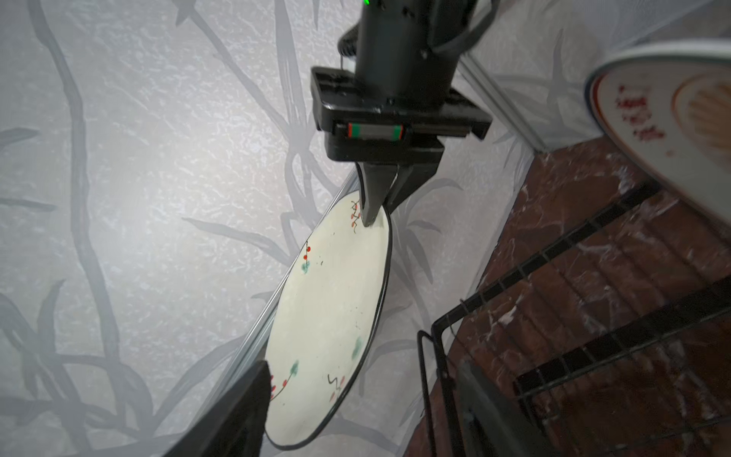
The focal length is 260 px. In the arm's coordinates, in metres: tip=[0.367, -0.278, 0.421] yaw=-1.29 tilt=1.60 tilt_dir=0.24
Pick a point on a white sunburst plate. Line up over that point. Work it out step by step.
White sunburst plate: pixel (658, 92)
Going straight down, the gripper lands: below the image
Error right in the image: about 0.170 m
Error up in the image: about 0.083 m
Image right, in the arm's axes = (cos(yaw), sin(yaw)) = (cos(-1.29), sin(-1.29)) = (0.277, -0.961)
Image up, in the arm's axes = (-sin(yaw), cos(yaw)) = (0.961, 0.277)
Move = error right * image right + error up * image up = 0.170 * (0.277, -0.961) + 0.083 * (0.961, 0.277) = (0.127, -0.140) m
Goal = tip + move = (0.367, -0.278) + (0.127, -0.140) = (0.494, -0.418) m
Distance to move = sqrt(0.127^2 + (-0.140)^2) = 0.189 m
Lined up before moving (within 0.02 m)? 0.189 >= 0.02, so no
